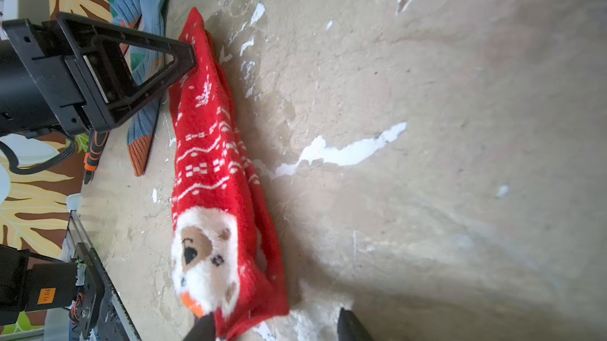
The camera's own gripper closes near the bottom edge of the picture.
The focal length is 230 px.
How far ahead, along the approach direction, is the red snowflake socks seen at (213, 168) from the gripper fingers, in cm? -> That'd be 6.8 centimeters.
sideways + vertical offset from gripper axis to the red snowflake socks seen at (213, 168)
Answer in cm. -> It's 3.8 centimeters to the left and 3.9 centimeters up.
